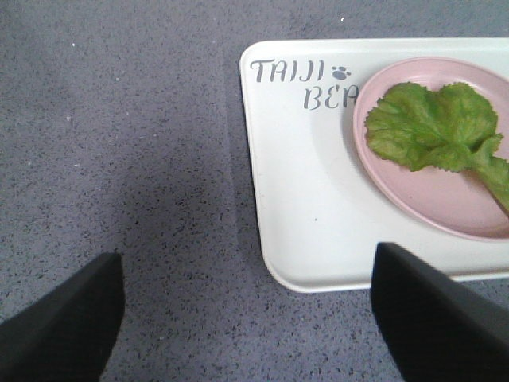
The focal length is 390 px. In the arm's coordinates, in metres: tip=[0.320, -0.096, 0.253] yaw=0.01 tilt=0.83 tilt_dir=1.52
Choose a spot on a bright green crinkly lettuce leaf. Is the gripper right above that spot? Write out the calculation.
Bright green crinkly lettuce leaf: pixel (421, 127)
Where the gripper would land: (221, 326)
Gap right in the image: about 0.180 m
Gap up in the image: about 0.172 m
Image right, in the arm's axes = (cos(yaw), sin(yaw)) = (cos(0.01), sin(0.01)) = (1.000, 0.010)
Image up, in the arm's axes = (-sin(yaw), cos(yaw)) = (-0.010, 1.000)
Move = gap right * image right + gap up * image up = 0.180 * (1.000, 0.010) + 0.172 * (-0.010, 1.000) = (0.178, 0.174) m
Goal = tip + move = (0.320, -0.096) + (0.178, 0.174) = (0.498, 0.078) m
Distance to move = sqrt(0.178^2 + 0.174^2) = 0.249 m
Lined up (within 0.02 m)? 0.249 >= 0.02, so no
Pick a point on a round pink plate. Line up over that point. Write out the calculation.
Round pink plate: pixel (451, 200)
Where the gripper would land: (221, 326)
Gap right in the image: about 0.197 m
Gap up in the image: about 0.104 m
Image right, in the arm's axes = (cos(yaw), sin(yaw)) = (cos(0.01), sin(0.01)) = (1.000, 0.010)
Image up, in the arm's axes = (-sin(yaw), cos(yaw)) = (-0.010, 1.000)
Move = gap right * image right + gap up * image up = 0.197 * (1.000, 0.010) + 0.104 * (-0.010, 1.000) = (0.196, 0.106) m
Goal = tip + move = (0.320, -0.096) + (0.196, 0.106) = (0.516, 0.010) m
Distance to move = sqrt(0.196^2 + 0.106^2) = 0.223 m
Already lined up (within 0.02 m)? 0.223 >= 0.02, so no
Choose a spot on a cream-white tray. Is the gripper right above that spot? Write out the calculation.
Cream-white tray: pixel (324, 216)
Where the gripper would land: (221, 326)
Gap right in the image: about 0.085 m
Gap up in the image: about 0.087 m
Image right, in the arm's axes = (cos(yaw), sin(yaw)) = (cos(0.01), sin(0.01)) = (1.000, 0.010)
Image up, in the arm's axes = (-sin(yaw), cos(yaw)) = (-0.010, 1.000)
Move = gap right * image right + gap up * image up = 0.085 * (1.000, 0.010) + 0.087 * (-0.010, 1.000) = (0.084, 0.088) m
Goal = tip + move = (0.320, -0.096) + (0.084, 0.088) = (0.404, -0.008) m
Distance to move = sqrt(0.084^2 + 0.088^2) = 0.122 m
Lined up (within 0.02 m)? 0.122 >= 0.02, so no
